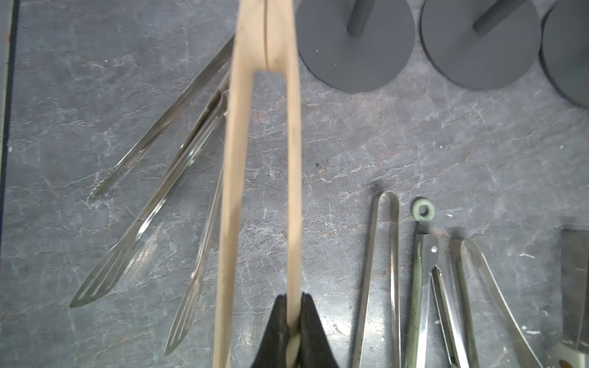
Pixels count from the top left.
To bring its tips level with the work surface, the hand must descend 5.1 inches.
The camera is 9.0 inches above the work surface.
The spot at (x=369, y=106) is 0.0 inches above the work surface.
